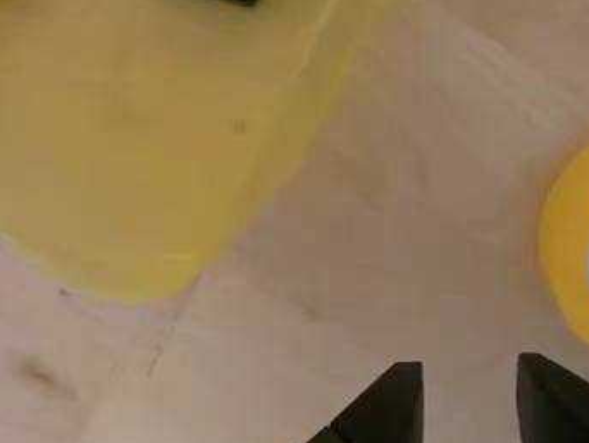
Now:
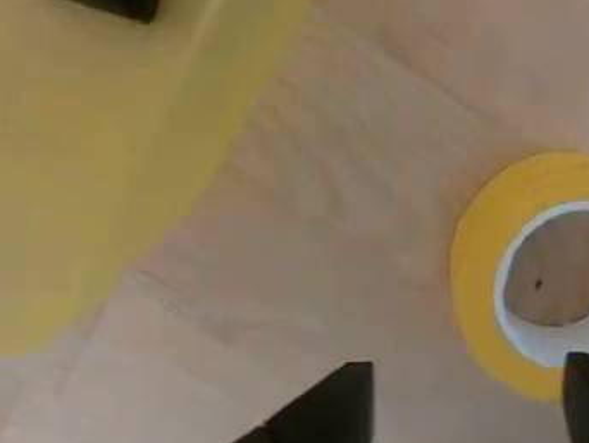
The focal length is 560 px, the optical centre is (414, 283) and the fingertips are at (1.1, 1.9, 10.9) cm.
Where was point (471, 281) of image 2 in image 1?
[565, 249]
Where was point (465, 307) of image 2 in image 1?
[559, 279]
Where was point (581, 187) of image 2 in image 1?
out of view
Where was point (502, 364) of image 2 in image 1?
out of view
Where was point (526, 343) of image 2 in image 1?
out of view
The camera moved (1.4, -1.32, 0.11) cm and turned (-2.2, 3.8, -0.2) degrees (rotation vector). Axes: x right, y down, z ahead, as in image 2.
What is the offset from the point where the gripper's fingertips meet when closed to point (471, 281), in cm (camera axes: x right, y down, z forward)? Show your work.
Match in image 1: (565, 249)
Lens distortion: small
Corrected for the turn = (565, 249) rotated by (2.2, -3.8, 0.2) degrees = (526, 229)
Disparity in x = 526 − 471 = 55 px
Pixels from centre = 526 − 414 = 112 px
Depth = (focal length × move right − pixels from centre × move ahead) ÷ disparity = (560 × 1.4 − 112 × 0.11) ÷ 55 = (784 − 12.32) ÷ 55 = 771.68 ÷ 55 = 14.0 cm
Right of the camera = (x − centre x) × depth ÷ focal length = (471 − 414) × 14.0 ÷ 560 = 1.4 cm
Down from the camera = (y − centre y) × depth ÷ focal length = (281 − 283) × 14.0 ÷ 560 = -0.1 cm
Offset = (right, down, depth) − fingertips = (1.4, -0.1, 14.0) − (1.1, 1.9, 10.9) = (0.3, -2.0, 3.1) cm
Is that point where the fingertips would close? no
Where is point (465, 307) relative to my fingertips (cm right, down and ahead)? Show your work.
Match in image 1: (559, 279)
Lens distortion: small
Corrected for the turn = (559, 279) rotated by (2.2, -3.8, 0.2) degrees = (520, 258)
Disparity in x = 520 − 465 = 55 px
Pixels from centre = 520 − 414 = 106 px
Depth = (focal length × move right − pixels from centre × move ahead) ÷ disparity = (560 × 1.4 − 106 × 0.11) ÷ 55 = (784 − 11.66) ÷ 55 = 772.34 ÷ 55 = 14.0 cm
Right of the camera = (x − centre x) × depth ÷ focal length = (465 − 414) × 14.0 ÷ 560 = 1.3 cm
Down from the camera = (y − centre y) × depth ÷ focal length = (307 − 283) × 14.0 ÷ 560 = 0.6 cm
Offset = (right, down, depth) − fingertips = (1.3, 0.6, 14.0) − (1.1, 1.9, 10.9) = (0.2, -1.3, 3.1) cm
Is that point where the fingertips would close? no
